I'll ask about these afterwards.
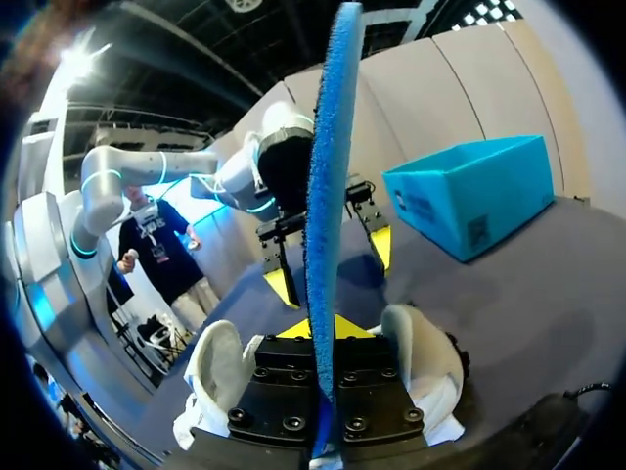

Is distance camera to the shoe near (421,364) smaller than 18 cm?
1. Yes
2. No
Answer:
1
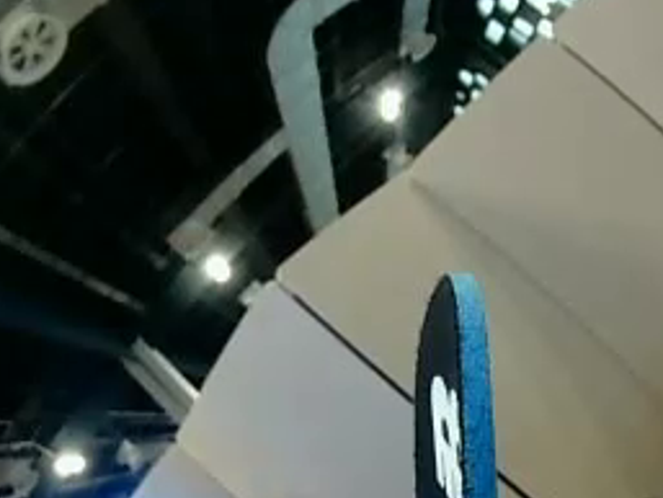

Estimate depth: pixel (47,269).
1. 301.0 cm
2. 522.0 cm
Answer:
2
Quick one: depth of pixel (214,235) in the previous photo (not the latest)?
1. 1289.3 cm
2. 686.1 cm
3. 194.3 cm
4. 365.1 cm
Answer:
3
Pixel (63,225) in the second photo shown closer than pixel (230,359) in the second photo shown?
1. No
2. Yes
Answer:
1
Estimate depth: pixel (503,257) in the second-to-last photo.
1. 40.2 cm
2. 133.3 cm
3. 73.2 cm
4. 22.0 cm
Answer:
4
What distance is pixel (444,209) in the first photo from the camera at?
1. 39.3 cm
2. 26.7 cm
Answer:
2
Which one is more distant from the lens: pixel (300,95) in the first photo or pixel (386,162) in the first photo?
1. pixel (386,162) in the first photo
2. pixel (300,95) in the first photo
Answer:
1
